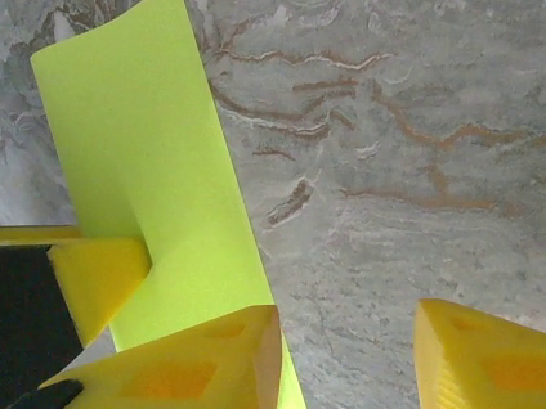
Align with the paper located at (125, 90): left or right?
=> Left
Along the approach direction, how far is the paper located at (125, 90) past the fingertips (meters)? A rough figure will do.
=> ~0.12 meters
